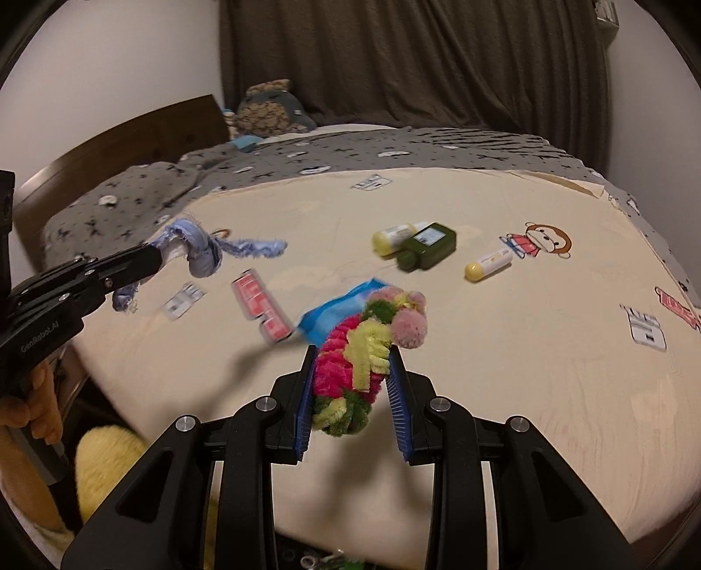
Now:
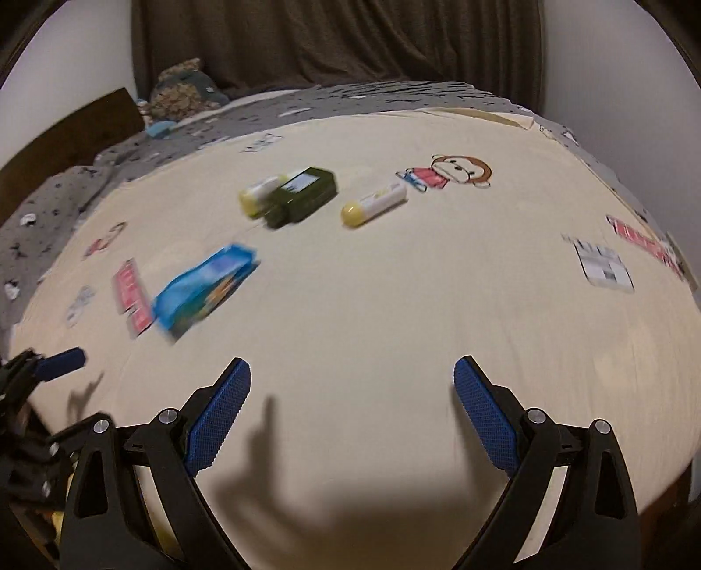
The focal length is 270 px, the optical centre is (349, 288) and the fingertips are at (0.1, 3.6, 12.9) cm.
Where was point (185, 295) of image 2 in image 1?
[339, 318]
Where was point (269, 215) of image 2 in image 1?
[404, 260]
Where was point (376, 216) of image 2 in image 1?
[490, 275]
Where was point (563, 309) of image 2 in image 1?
[614, 363]
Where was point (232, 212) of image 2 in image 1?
[361, 248]
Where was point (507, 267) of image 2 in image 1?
[580, 327]
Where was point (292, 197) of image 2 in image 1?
[425, 249]
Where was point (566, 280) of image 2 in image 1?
[618, 339]
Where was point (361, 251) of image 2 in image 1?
[482, 303]
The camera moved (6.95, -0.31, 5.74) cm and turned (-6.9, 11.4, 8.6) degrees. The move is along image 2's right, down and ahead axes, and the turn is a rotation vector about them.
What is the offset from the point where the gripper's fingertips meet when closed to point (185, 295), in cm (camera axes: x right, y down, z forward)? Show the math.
Same point in image 1: (339, 318)
Lens distortion: too large to triangulate
Depth ≈ 17.4 cm
Right of the camera ≈ -12.2 cm
Down from the camera ≈ 0.5 cm
Offset = (right, down, depth) − fingertips = (-12.2, 0.5, 17.4) − (0.1, 3.6, 12.9) = (-12.3, -3.1, 4.5) cm
Between the fingers? no
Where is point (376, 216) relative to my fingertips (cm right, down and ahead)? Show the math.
Same point in image 1: (490, 275)
Lens distortion: too large to triangulate
Depth ≈ 23.4 cm
Right of the camera ≈ 2.5 cm
Down from the camera ≈ -6.5 cm
Offset = (right, down, depth) − fingertips = (2.5, -6.5, 23.4) − (0.1, 3.6, 12.9) = (2.4, -10.1, 10.5) cm
Between the fingers? no
